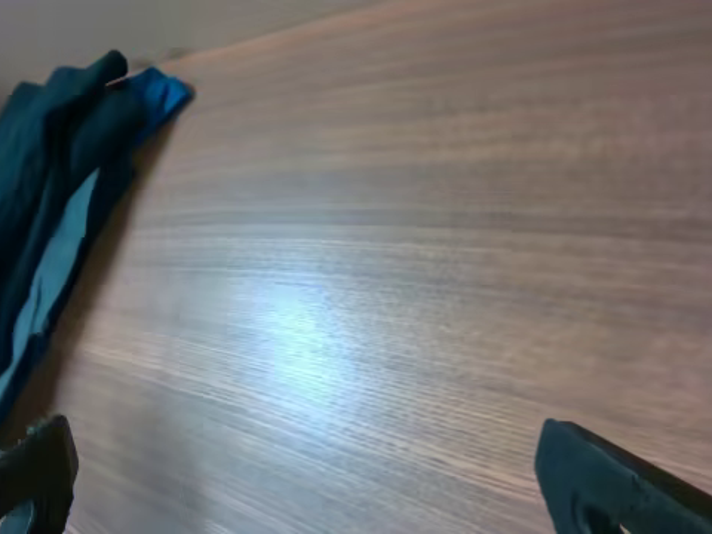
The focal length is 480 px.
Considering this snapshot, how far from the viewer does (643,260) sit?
0.892 feet

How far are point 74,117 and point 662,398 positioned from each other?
0.562 metres

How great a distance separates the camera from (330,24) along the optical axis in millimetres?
470

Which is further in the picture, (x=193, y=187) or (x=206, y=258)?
(x=193, y=187)

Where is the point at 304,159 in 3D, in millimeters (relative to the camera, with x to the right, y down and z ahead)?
(-45, -94, 418)

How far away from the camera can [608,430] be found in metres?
0.250

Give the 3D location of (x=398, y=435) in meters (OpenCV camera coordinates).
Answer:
(0.025, 0.102, 0.295)

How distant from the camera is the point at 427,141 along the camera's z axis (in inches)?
14.36

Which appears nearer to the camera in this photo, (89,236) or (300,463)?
(300,463)

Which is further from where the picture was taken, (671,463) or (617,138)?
(617,138)

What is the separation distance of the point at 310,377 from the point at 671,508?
11.17 inches

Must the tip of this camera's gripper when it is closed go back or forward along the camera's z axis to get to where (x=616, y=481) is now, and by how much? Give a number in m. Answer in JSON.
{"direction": "back", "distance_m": 0.019}

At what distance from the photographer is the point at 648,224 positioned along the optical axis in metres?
0.277

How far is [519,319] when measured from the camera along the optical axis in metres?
0.289

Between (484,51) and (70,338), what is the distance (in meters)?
0.476

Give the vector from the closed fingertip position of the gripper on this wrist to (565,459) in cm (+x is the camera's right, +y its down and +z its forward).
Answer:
(4.6, 0.0, -0.5)

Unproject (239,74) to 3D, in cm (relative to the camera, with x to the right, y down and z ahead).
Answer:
(-12.6, -20.8, 51.1)

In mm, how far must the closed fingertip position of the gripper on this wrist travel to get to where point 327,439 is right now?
234

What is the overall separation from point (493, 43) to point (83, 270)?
0.466 meters

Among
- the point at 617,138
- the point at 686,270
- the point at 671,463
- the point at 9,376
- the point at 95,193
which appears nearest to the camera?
the point at 671,463

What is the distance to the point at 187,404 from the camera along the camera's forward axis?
1.240 ft

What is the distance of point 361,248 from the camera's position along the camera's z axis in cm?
35.7

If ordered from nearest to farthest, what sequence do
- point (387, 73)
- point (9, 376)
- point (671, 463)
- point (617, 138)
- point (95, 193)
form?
point (671, 463), point (617, 138), point (387, 73), point (9, 376), point (95, 193)

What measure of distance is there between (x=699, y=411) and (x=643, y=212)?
107 millimetres

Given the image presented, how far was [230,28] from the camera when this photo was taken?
522mm

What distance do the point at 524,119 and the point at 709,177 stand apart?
0.367 feet

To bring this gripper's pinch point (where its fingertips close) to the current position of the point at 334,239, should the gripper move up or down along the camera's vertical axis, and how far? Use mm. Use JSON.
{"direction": "up", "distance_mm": 56}
